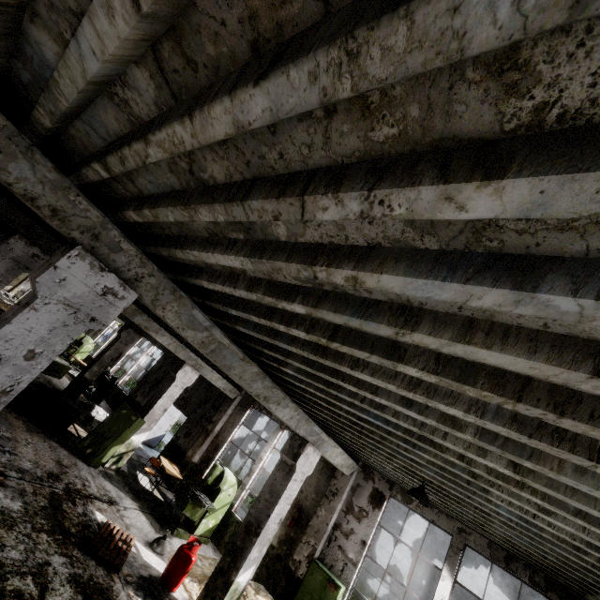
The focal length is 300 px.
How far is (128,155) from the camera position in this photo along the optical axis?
88.9 inches

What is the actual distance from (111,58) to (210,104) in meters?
0.70

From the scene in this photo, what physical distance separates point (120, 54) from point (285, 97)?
3.58ft

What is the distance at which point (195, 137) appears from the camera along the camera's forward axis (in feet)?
5.45

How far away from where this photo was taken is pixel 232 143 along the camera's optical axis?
70.3 inches

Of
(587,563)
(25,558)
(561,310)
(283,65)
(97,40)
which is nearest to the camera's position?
(283,65)

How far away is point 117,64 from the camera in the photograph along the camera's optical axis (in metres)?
1.68

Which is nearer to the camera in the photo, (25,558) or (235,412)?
(25,558)

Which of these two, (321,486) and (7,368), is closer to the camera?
(7,368)

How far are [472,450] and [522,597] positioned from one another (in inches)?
643

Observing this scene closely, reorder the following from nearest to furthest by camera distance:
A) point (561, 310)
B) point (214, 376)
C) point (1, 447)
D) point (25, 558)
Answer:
point (561, 310) < point (25, 558) < point (1, 447) < point (214, 376)

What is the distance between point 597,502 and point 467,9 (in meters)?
3.65

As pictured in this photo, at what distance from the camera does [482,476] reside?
3773 mm

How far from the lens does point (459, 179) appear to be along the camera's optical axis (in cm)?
105

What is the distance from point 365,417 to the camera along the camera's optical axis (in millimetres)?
4523

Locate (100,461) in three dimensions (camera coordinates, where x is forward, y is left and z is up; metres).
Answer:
(9.18, 6.10, -4.95)

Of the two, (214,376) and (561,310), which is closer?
(561,310)

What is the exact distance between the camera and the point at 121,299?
3.59m

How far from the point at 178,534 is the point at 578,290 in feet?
36.2

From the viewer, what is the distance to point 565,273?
1.19m

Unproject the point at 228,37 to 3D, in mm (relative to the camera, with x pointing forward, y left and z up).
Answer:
(1291, 309, 1128)

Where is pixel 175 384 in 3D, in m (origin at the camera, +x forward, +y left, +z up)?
(10.83, 4.48, -3.06)

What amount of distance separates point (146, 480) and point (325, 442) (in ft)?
24.9
